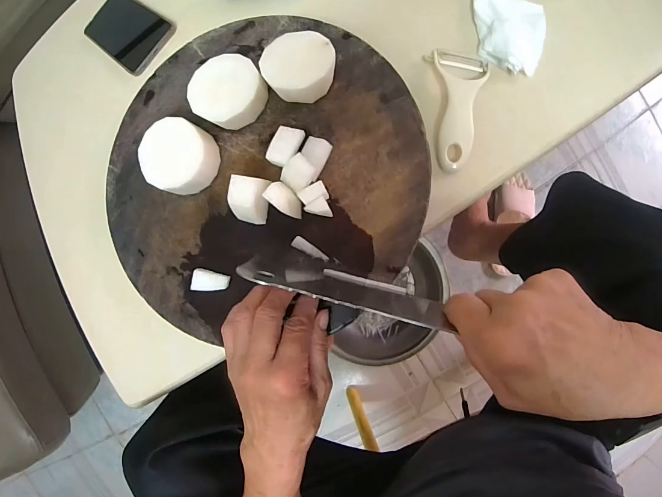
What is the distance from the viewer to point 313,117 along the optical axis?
0.302 m

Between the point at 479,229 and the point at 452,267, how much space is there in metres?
0.232

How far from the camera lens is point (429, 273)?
0.732 m

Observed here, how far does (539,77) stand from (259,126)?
29.1 cm

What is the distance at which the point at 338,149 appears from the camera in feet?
0.979

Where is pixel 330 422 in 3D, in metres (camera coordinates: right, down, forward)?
(-0.006, 0.421, 0.828)

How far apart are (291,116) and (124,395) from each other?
1.226 feet

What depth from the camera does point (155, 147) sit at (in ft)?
0.913

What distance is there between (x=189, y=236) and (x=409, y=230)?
0.628 feet

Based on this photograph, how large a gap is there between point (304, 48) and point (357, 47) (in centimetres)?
6.2

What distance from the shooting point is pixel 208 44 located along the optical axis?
12.36 inches

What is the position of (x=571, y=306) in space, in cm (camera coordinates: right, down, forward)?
(12.7, 3.1, 16.4)

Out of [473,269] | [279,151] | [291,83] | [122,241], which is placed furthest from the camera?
[473,269]

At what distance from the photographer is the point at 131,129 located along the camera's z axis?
32.6 cm

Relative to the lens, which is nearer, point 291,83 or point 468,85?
point 291,83

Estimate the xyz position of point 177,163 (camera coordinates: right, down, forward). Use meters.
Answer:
(-0.126, -0.068, 0.279)

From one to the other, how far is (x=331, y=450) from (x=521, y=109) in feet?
1.584

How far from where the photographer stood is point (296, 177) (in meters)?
0.277

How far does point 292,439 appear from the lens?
0.817 ft

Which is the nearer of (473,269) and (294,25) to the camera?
(294,25)

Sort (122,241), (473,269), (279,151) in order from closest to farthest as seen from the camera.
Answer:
(279,151) < (122,241) < (473,269)

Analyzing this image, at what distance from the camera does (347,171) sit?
0.976 feet

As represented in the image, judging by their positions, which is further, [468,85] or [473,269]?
[473,269]
